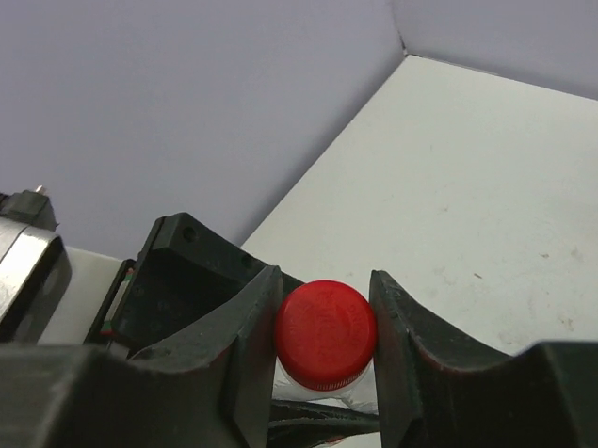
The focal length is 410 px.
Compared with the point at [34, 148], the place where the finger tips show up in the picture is lower.
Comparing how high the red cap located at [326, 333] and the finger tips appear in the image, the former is lower.
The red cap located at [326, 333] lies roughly 3 centimetres from the fingertips.
